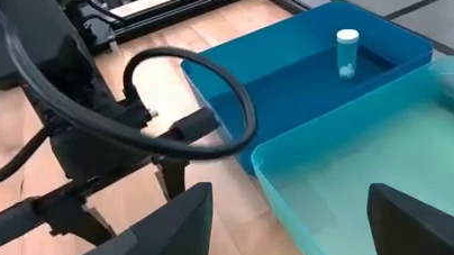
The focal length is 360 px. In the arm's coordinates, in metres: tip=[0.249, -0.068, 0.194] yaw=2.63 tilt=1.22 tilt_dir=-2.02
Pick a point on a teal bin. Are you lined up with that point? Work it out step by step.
Teal bin: pixel (453, 136)
Spot straight below the gripper: below the image
Error right in the image ≈ 0.169 m
Error up in the image ≈ 0.224 m
Image right, in the arm's axes = (cos(yaw), sin(yaw)) = (cos(2.63), sin(2.63)) = (-0.872, 0.490)
Image up, in the arm's axes = (-sin(yaw), cos(yaw)) = (-0.490, -0.872)
Move = error right × image right + error up × image up = 0.169 × (-0.872, 0.490) + 0.224 × (-0.490, -0.872) = (-0.257, -0.113) m
New position = tip + move = (0.249, -0.068) + (-0.257, -0.113) = (-0.008, -0.181) m
Distance to move = √((-0.257)² + (-0.113)²) = 0.281 m
Lined up (within 0.02 m)? 0.281 ≥ 0.02, so no
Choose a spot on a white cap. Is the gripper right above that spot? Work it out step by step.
White cap: pixel (348, 35)
Spot straight below the gripper: below the image
Error right in the image ≈ 0.085 m
Error up in the image ≈ 0.361 m
Image right, in the arm's axes = (cos(yaw), sin(yaw)) = (cos(2.63), sin(2.63)) = (-0.872, 0.490)
Image up, in the arm's axes = (-sin(yaw), cos(yaw)) = (-0.490, -0.872)
Move = error right × image right + error up × image up = 0.085 × (-0.872, 0.490) + 0.361 × (-0.490, -0.872) = (-0.251, -0.273) m
New position = tip + move = (0.249, -0.068) + (-0.251, -0.273) = (-0.002, -0.341) m
Distance to move = √((-0.251)² + (-0.273)²) = 0.371 m
Lined up (within 0.02 m)? 0.371 ≥ 0.02, so no
